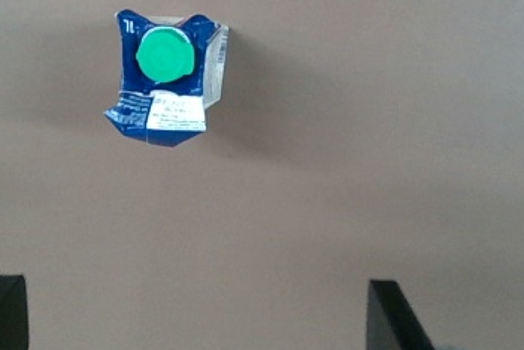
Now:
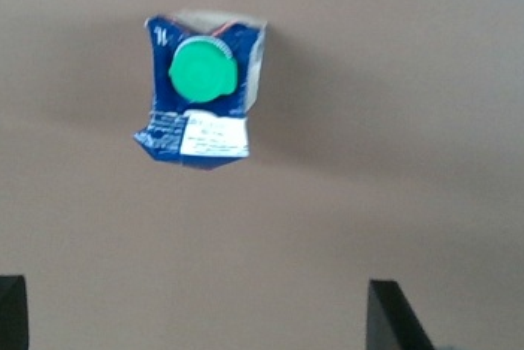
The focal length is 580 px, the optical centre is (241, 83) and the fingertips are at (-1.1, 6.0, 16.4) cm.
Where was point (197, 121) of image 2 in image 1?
[161, 100]
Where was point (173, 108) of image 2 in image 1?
[140, 89]
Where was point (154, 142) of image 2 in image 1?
[123, 118]
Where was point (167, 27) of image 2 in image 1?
[134, 19]
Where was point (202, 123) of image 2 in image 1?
[165, 101]
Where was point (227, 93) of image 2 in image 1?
[187, 73]
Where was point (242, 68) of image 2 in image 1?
[201, 51]
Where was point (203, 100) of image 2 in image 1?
[166, 81]
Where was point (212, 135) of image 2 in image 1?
[174, 112]
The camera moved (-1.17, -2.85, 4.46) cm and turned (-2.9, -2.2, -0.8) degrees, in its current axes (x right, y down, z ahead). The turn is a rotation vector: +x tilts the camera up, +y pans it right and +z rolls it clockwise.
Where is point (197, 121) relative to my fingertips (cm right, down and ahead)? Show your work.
Same point in image 1: (161, 100)
Lens distortion: small
Corrected for the turn = (161, 100) rotated by (2.9, 2.2, 0.8) degrees = (184, 70)
Disparity in y = 70 - 121 = -51 px
Pixels from centre = 70 - 83 = -13 px
Depth = (focal length * move down - pixels from centre * move ahead) / disparity = (580 * (-2.85) - (-13) * 4.46) / (-51) = (-1653 - (-57.98)) / (-51) = -1595.02 / (-51) = 31.3 cm
Right of the camera = (x - centre x) * depth / focal length = (197 - 241) * 31.3 / 580 = -2.4 cm
Down from the camera = (y - centre y) * depth / focal length = (121 - 83) * 31.3 / 580 = 2.1 cm
Offset = (right, down, depth) - fingertips = (-2.4, 2.1, 31.3) - (-1.1, 6.0, 16.4) = (-1.3, -3.9, 14.9) cm
Would the fingertips close on that exact spot? no
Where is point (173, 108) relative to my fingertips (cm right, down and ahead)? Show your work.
Same point in image 1: (140, 89)
Lens distortion: small
Corrected for the turn = (140, 89) rotated by (2.9, 2.2, 0.8) degrees = (163, 58)
Disparity in y = 58 - 108 = -50 px
Pixels from centre = 58 - 83 = -25 px
Depth = (focal length * move down - pixels from centre * move ahead) / disparity = (580 * (-2.85) - (-25) * 4.46) / (-50) = (-1653 - (-111.5)) / (-50) = -1541.5 / (-50) = 30.8 cm
Right of the camera = (x - centre x) * depth / focal length = (173 - 241) * 30.8 / 580 = -3.6 cm
Down from the camera = (y - centre y) * depth / focal length = (108 - 83) * 30.8 / 580 = 1.3 cm
Offset = (right, down, depth) - fingertips = (-3.6, 1.3, 30.8) - (-1.1, 6.0, 16.4) = (-2.5, -4.7, 14.4) cm
Would the fingertips close on that exact spot? no
